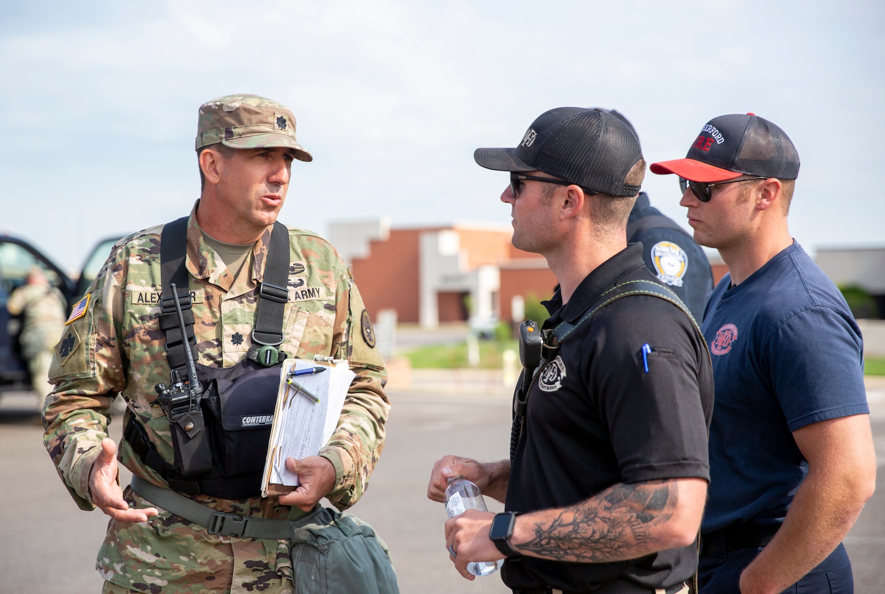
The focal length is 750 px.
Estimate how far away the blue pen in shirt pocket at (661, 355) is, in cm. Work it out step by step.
Edges: (641, 356), (674, 356)
Physical size parallel to the image plane ≈ 6.9 cm
Apparent size = 674 − 641 = 33 px
Distance = focal length × physical size / apparent size = 750 × 6.9 / 33 = 156.8 cm
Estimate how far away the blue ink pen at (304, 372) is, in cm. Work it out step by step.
Edges: (286, 375), (325, 368)
Physical size parallel to the image plane ≈ 12.6 cm
Apparent size = √((325 − 286)² + (375 − 368)²) = 40 px
Distance = focal length × physical size / apparent size = 750 × 12.6 / 40 = 236.2 cm
